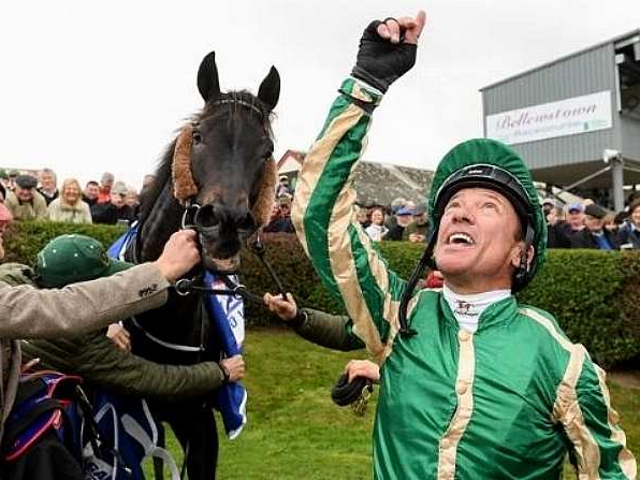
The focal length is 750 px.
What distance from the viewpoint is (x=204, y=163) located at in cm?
304

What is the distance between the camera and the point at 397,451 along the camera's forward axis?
1.76m

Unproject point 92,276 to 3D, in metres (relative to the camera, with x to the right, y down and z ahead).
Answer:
(-0.80, 0.13, 2.59)

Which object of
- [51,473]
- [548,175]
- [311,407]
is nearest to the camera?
[51,473]

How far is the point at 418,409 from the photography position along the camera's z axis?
174cm

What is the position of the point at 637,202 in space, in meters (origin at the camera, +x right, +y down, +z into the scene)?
(3.97, -0.47, 9.49)

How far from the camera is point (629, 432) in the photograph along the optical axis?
674cm

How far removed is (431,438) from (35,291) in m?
1.09

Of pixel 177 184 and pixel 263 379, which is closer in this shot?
pixel 177 184

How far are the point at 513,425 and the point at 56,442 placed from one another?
4.25 ft

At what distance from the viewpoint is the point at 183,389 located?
2.84m

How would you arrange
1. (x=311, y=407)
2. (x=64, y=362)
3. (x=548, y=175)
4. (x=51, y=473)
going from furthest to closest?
1. (x=548, y=175)
2. (x=311, y=407)
3. (x=64, y=362)
4. (x=51, y=473)

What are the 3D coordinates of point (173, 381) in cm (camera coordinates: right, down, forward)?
(-56, 54, 281)

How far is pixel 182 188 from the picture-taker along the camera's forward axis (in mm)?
3027

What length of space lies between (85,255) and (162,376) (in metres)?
0.57

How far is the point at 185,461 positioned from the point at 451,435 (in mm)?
1928

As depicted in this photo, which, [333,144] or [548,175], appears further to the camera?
[548,175]

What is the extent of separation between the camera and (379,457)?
1.81 meters

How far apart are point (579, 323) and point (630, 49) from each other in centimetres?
1487

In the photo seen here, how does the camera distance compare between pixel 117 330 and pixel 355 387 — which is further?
pixel 117 330

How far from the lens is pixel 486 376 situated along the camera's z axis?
173 cm

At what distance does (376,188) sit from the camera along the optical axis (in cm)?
2453

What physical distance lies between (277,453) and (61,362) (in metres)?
3.54
